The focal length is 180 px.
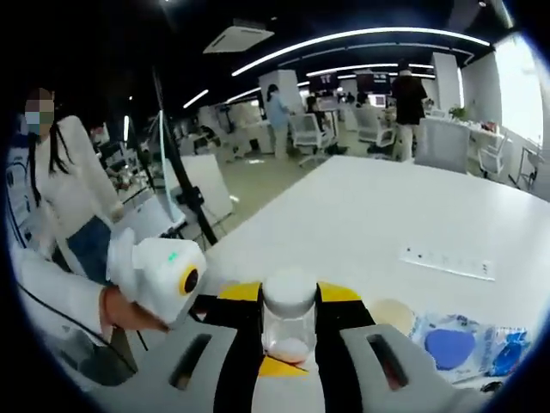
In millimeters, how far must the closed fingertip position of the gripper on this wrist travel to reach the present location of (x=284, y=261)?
292

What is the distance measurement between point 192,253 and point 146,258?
37 mm

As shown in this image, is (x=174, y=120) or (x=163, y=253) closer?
(x=163, y=253)

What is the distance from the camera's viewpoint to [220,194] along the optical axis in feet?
6.283

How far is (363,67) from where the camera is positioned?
354.4 centimetres

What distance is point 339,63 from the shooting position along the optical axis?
3.735 metres

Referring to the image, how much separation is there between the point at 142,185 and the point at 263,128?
3426 mm

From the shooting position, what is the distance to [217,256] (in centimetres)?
45.5

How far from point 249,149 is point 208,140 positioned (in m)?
1.224

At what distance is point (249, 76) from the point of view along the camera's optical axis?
163.94 inches

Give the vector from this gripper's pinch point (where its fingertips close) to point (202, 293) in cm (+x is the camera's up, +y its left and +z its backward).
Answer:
(-3.7, 9.3, -2.2)

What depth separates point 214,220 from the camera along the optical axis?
1891 millimetres

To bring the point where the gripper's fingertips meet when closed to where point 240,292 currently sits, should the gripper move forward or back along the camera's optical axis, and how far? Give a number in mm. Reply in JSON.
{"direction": "back", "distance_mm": 40}

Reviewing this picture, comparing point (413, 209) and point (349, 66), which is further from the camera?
point (349, 66)

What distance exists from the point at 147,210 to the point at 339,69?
5.264m

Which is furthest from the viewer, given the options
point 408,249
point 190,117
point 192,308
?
point 190,117

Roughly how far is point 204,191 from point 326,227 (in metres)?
1.588

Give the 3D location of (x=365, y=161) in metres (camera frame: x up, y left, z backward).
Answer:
(0.196, -0.405, -0.841)

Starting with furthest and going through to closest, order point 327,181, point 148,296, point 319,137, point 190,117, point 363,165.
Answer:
point 190,117
point 319,137
point 363,165
point 327,181
point 148,296

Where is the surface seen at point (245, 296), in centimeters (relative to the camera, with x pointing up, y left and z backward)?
(-5.0, 2.1, -8.3)

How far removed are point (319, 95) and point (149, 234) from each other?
136.72 inches

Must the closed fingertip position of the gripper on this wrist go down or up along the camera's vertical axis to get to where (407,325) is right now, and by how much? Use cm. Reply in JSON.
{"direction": "down", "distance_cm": 10.7}

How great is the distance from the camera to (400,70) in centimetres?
158.5

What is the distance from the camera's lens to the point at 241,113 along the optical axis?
4449 millimetres

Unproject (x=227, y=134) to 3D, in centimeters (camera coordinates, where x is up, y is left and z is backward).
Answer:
(175.7, 154.7, -449.9)

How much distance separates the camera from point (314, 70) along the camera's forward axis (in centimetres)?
410.6

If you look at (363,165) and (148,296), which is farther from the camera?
(363,165)
